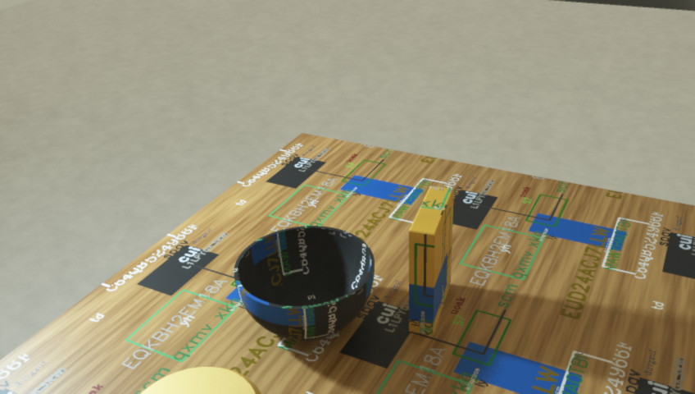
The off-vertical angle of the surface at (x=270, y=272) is 28°.
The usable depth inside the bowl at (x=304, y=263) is 46 millimeters.
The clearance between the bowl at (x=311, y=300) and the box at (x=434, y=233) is 27 millimeters.
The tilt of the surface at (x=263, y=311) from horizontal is 86°.
